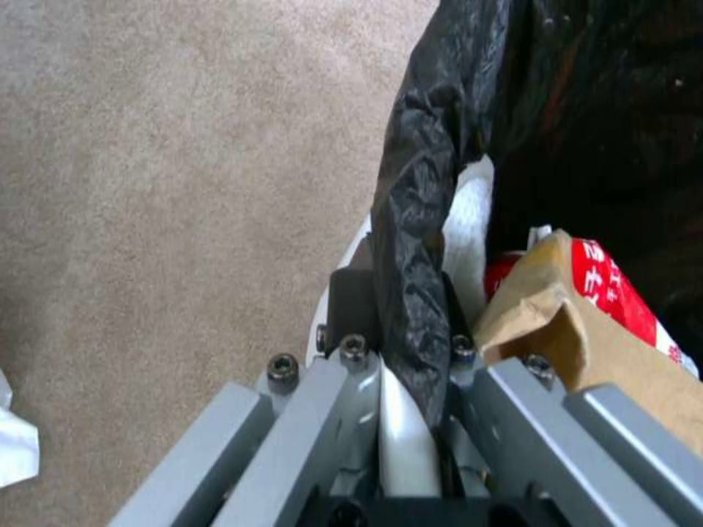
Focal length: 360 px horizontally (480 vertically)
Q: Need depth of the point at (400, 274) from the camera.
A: 0.089m.
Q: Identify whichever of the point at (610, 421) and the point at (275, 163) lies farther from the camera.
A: The point at (275, 163).
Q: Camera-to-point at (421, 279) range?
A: 0.089m.
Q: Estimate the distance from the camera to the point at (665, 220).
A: 0.191m.
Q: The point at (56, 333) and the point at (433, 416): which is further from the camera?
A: The point at (56, 333).
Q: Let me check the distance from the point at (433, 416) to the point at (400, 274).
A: 0.026m.
